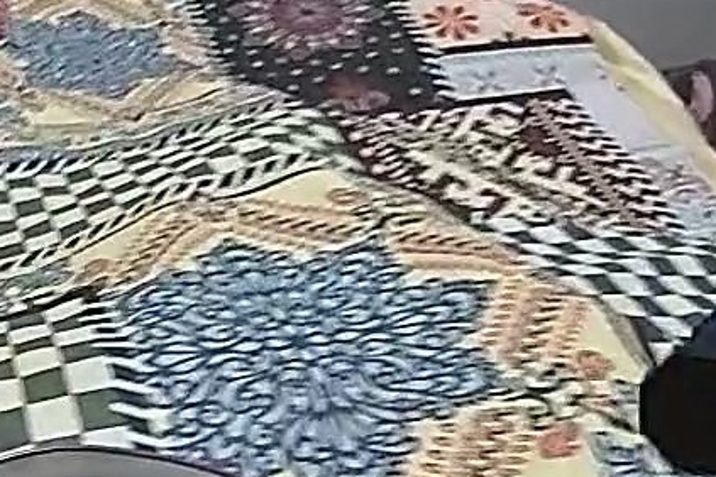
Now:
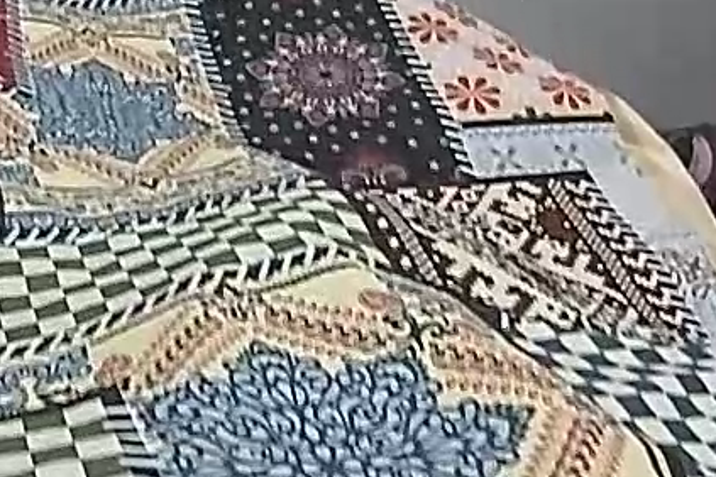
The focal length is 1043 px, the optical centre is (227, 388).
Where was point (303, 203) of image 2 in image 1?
[278, 121]
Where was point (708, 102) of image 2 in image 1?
[707, 39]
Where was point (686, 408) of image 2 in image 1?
[655, 286]
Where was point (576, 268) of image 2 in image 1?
[557, 179]
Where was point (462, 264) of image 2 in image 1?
[436, 170]
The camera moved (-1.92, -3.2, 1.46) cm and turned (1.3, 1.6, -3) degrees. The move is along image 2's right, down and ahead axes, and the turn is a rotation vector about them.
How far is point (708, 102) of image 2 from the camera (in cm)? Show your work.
In image 1: (707, 39)
Lens distortion: too large to triangulate
Depth by eye: about 185.6 cm
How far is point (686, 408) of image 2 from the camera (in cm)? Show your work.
In image 1: (655, 286)
Lens distortion: too large to triangulate
Depth by eye: about 39.4 cm
